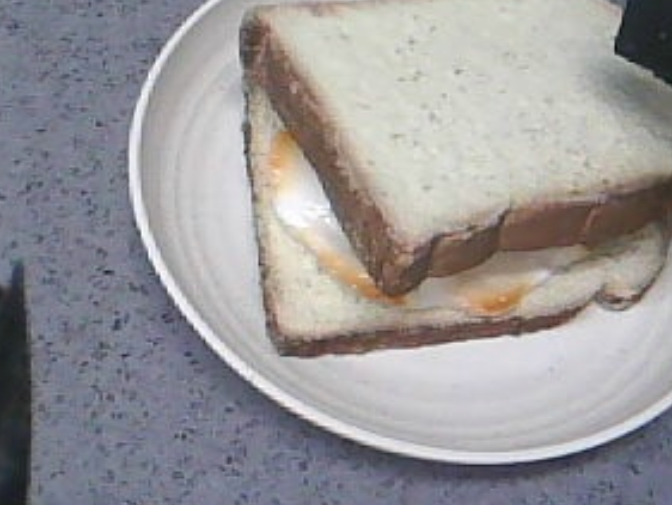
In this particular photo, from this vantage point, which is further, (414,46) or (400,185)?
(414,46)

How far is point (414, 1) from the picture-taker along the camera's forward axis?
39.4cm

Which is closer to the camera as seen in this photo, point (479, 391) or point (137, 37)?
point (479, 391)

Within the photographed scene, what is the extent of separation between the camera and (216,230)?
14.67 inches

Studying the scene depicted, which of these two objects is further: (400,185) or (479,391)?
(479,391)

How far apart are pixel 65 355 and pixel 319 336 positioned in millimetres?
74

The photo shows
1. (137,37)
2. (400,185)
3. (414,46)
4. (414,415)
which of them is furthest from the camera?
(137,37)

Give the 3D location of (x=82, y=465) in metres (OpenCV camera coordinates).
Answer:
(-0.069, 0.057, 0.333)

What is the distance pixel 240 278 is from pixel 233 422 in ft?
0.143

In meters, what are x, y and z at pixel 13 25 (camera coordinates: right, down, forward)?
(-0.114, -0.080, 0.411)

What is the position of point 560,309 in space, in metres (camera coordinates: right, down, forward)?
(0.068, 0.017, 0.360)

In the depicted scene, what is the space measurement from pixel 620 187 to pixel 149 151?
5.65 inches

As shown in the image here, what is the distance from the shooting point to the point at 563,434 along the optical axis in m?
0.339

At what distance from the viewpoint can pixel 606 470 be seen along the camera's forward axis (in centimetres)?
35.2

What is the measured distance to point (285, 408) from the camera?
13.80 inches

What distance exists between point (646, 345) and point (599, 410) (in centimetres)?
3.1

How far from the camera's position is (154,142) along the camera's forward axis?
36.9 centimetres

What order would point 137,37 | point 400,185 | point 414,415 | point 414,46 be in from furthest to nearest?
point 137,37 > point 414,46 > point 414,415 > point 400,185

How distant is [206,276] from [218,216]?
26 millimetres

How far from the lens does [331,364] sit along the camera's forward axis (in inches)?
13.90

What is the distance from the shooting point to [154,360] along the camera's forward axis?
35.2 cm

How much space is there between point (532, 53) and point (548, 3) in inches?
1.33

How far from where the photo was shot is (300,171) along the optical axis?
0.360 meters
